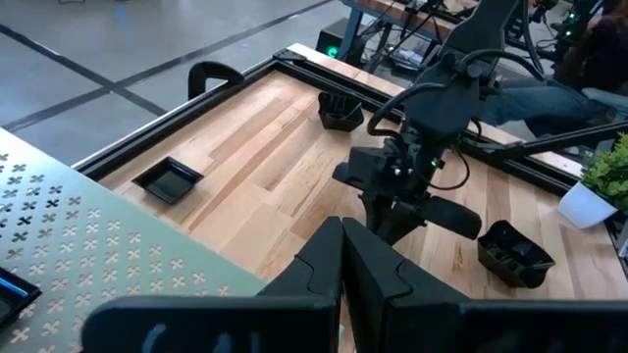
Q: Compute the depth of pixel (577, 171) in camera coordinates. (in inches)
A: 26.3
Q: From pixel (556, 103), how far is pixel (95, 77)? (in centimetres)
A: 266.9
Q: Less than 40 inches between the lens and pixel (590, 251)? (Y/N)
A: Y
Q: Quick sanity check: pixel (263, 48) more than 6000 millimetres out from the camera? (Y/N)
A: N
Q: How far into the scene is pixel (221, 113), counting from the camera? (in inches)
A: 21.7
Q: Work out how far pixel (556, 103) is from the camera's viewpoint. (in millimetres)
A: 1654
